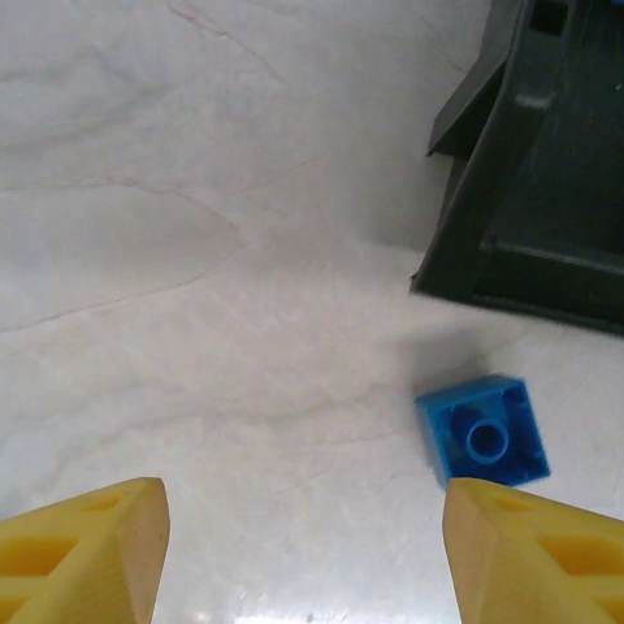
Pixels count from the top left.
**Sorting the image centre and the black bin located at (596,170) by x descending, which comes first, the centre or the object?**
the object

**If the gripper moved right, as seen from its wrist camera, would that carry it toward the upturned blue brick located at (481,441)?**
yes

